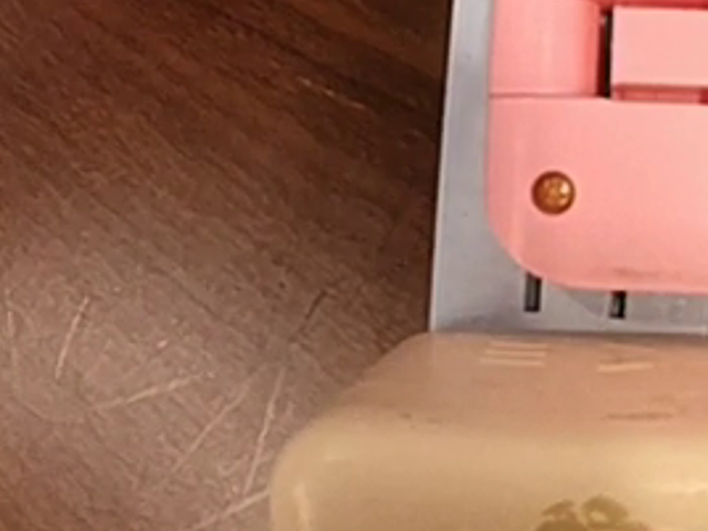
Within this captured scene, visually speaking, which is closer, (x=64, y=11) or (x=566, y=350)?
(x=566, y=350)

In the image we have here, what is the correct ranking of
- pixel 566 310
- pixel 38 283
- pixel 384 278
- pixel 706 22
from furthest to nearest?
pixel 38 283 > pixel 384 278 > pixel 566 310 > pixel 706 22

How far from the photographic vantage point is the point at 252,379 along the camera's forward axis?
17.5 centimetres

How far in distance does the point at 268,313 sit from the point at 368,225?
0.086 feet

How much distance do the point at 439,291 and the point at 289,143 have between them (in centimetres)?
5.0

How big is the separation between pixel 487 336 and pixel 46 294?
10.5cm

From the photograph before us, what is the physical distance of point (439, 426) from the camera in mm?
79

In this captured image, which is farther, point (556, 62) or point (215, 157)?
point (215, 157)

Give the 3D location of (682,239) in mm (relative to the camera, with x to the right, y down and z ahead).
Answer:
(42, -3, 109)

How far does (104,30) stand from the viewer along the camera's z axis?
17.9 centimetres

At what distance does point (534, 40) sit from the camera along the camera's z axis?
0.113m

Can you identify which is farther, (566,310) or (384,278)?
(384,278)

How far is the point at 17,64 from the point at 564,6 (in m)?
0.126

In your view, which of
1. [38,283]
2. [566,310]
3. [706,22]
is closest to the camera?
[706,22]

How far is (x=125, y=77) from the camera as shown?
7.01 inches

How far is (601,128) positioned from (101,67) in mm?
111

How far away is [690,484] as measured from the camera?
71mm

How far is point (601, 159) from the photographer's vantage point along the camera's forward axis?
11.1 cm

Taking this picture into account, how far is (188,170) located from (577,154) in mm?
88

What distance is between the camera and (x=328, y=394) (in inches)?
6.74

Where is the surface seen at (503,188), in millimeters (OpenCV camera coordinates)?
(20, -10, 116)

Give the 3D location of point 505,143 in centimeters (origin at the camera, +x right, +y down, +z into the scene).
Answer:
(2.0, -1.6, 11.5)

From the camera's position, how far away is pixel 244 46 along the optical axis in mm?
171
